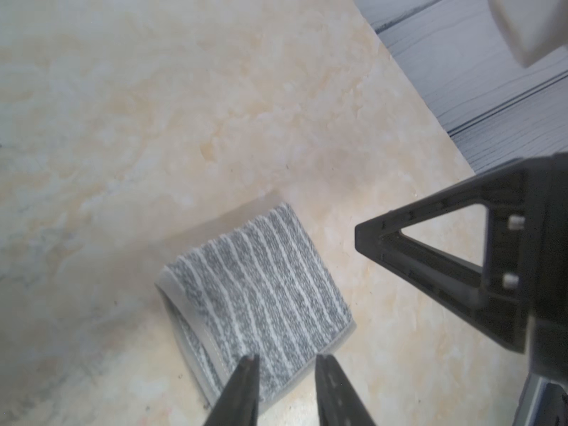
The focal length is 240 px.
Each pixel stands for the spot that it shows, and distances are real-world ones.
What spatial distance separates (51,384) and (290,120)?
0.282 meters

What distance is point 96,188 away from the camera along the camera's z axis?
0.590 feet

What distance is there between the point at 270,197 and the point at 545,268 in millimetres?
188

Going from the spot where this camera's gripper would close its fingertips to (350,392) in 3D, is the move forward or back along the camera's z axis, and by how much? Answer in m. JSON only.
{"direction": "back", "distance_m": 0.025}

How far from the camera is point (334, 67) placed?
333 mm

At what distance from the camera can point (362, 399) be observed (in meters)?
0.213

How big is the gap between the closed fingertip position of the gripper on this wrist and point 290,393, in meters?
0.129

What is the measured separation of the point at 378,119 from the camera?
1.100 feet

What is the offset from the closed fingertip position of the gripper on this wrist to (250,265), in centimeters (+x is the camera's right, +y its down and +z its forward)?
(-2.6, -1.1, 10.8)

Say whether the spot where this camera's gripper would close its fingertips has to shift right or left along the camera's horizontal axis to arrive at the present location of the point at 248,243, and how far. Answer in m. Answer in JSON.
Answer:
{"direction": "left", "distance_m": 0.028}

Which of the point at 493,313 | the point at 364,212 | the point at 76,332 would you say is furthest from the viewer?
the point at 364,212

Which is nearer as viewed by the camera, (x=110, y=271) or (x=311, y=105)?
(x=110, y=271)

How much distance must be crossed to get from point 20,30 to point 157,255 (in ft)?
0.686

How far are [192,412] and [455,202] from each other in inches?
7.89

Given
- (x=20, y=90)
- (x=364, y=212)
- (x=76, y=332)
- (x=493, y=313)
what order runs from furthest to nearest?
(x=364, y=212), (x=20, y=90), (x=76, y=332), (x=493, y=313)

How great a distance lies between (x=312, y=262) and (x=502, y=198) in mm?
158

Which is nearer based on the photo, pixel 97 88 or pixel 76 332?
pixel 76 332

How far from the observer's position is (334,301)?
225mm

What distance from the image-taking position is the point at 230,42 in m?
0.276

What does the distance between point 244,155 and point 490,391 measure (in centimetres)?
36.9

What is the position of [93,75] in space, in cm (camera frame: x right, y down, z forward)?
(-16.7, -11.3, 20.5)

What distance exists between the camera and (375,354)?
23.1 centimetres

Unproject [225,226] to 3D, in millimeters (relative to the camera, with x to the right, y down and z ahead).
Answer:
(-52, 12, 210)

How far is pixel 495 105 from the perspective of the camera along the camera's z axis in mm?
387

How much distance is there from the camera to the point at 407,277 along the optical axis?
113mm

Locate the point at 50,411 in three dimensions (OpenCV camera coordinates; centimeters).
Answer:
(-14.1, 11.2, 13.6)

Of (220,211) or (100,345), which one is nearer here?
(100,345)
